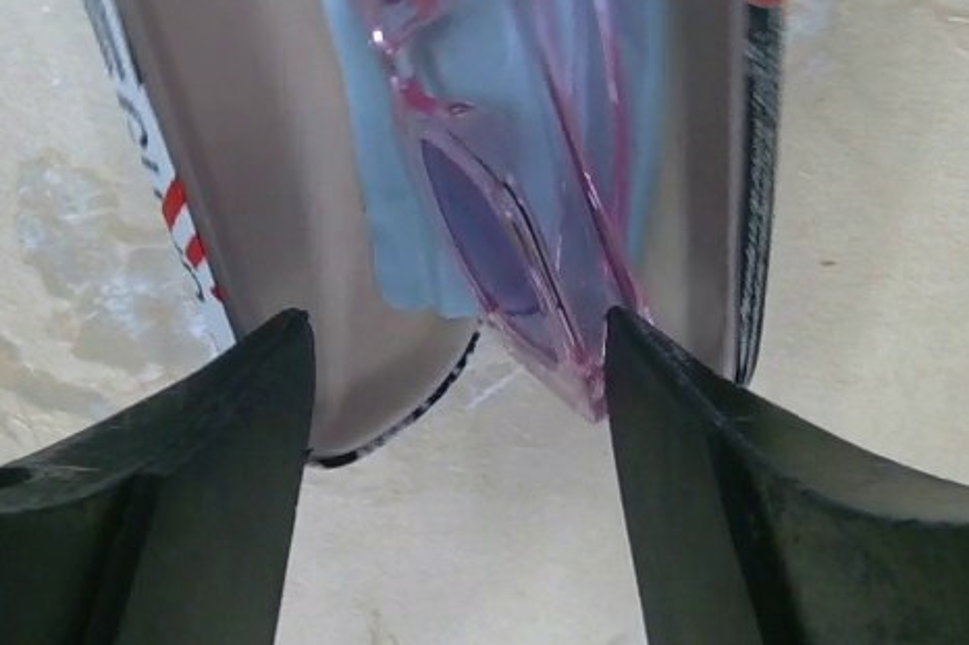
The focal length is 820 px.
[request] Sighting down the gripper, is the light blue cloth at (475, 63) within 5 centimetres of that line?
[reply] yep
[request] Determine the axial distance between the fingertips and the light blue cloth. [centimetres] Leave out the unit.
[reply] 4.5
